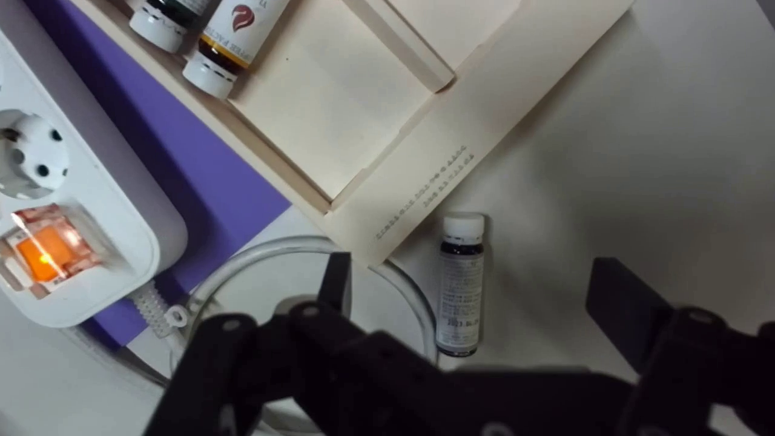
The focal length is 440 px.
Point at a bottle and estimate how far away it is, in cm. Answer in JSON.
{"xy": [456, 326], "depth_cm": 24.4}
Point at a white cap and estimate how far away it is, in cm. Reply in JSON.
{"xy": [464, 223], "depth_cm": 23.7}
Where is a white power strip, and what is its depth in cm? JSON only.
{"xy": [71, 165], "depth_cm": 19.4}
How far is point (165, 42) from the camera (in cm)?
20.5
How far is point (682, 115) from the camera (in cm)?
24.8
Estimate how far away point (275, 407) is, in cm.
27.1
